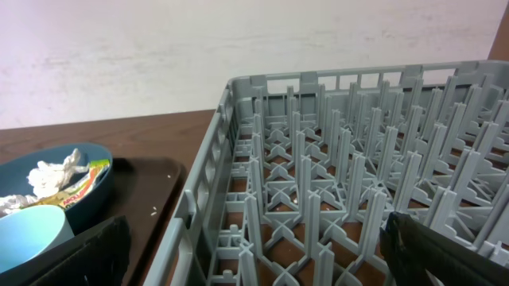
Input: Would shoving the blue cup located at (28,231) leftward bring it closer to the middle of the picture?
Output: No
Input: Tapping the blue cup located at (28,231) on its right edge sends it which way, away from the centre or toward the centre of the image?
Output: Away from the centre
